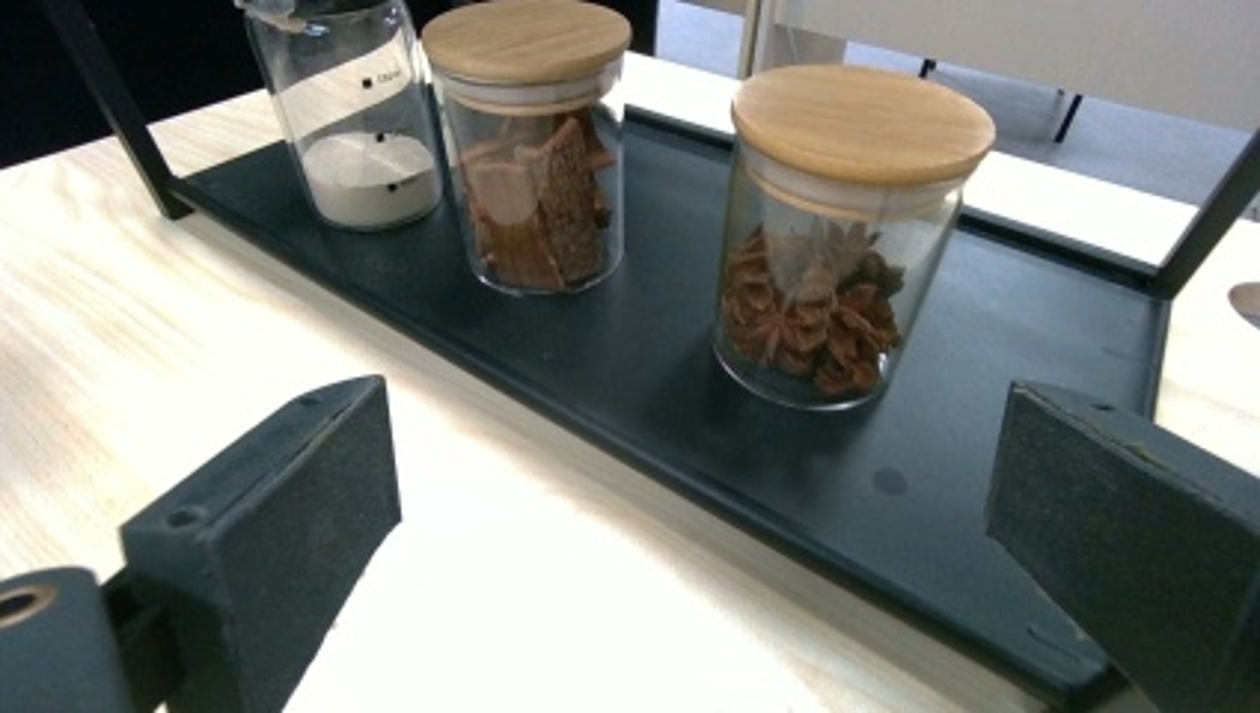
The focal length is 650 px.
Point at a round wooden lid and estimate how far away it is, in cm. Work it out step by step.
Pixel: (860, 126)
Opposite edges: (732, 107), (991, 144)
Size in the image = sqrt((991 - 732)^2 + (144 - 107)^2) = 262 px
Actual size ≈ 6.4 cm
Distance = focal length * actual size / size in the image = 650 * 6.4 / 262 = 15.9 cm
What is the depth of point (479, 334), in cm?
23.3
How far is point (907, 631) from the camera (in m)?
0.166
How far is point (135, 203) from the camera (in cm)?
31.1
